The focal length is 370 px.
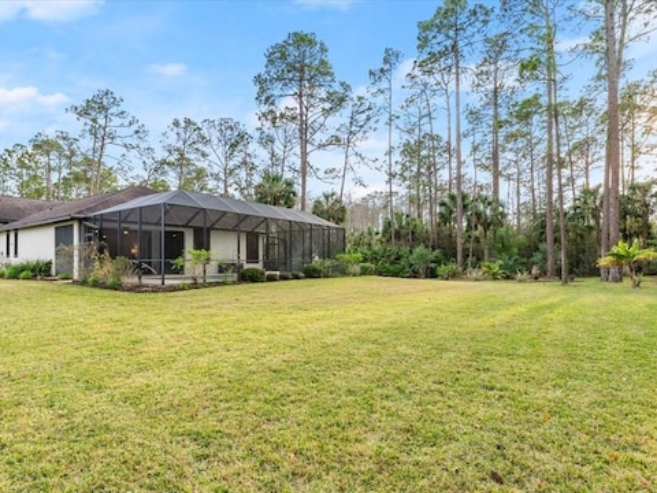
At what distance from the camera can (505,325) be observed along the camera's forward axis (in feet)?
17.1

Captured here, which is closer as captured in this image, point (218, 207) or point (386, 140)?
point (218, 207)

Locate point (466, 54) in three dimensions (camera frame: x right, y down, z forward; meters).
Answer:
(6.61, -9.29, 18.27)

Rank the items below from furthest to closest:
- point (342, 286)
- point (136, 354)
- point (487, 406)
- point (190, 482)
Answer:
point (342, 286)
point (136, 354)
point (487, 406)
point (190, 482)

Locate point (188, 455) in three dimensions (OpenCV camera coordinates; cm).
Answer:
(-77, 114, 200)

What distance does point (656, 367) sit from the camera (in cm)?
345

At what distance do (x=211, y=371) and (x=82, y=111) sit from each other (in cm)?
2514

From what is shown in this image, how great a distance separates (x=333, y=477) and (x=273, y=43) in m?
21.2

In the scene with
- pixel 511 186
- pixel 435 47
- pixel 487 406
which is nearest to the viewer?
pixel 487 406

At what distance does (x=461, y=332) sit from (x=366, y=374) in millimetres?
2044

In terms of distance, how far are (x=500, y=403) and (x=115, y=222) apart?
1377 cm

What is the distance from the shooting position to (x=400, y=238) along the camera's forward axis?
77.4 ft

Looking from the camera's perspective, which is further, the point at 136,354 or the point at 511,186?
the point at 511,186

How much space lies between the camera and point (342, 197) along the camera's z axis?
25.2 metres

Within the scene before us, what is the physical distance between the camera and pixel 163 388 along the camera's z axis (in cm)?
287

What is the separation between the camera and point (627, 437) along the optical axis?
226 cm

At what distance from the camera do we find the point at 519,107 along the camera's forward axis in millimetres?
13620

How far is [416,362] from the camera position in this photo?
3545mm

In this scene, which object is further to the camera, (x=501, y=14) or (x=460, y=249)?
(x=460, y=249)

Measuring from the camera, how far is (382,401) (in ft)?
8.83

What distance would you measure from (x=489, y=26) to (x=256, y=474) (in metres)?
20.4

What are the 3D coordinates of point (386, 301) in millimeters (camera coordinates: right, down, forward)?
(1163, 1118, 7565)

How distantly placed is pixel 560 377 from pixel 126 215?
12.8 metres
